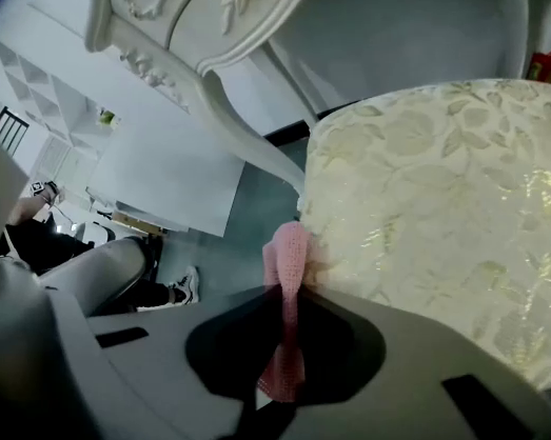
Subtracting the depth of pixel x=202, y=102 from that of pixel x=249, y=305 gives -15.0 centimetres.
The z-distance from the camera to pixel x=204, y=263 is 103.8 centimetres.
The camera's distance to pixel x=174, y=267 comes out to 134.7 centimetres.
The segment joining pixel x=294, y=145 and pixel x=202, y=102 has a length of 66.2 centimetres.
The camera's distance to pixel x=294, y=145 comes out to 81.1 centimetres.
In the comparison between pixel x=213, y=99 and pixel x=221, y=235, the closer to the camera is pixel x=213, y=99.
